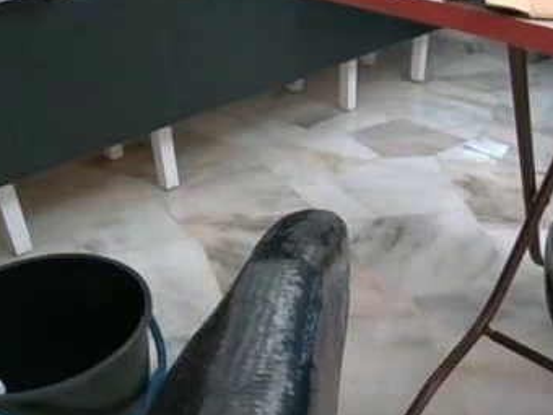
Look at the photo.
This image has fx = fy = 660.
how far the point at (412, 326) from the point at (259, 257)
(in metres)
1.151
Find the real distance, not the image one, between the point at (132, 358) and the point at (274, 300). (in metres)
0.815
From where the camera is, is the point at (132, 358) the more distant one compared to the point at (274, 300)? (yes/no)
yes
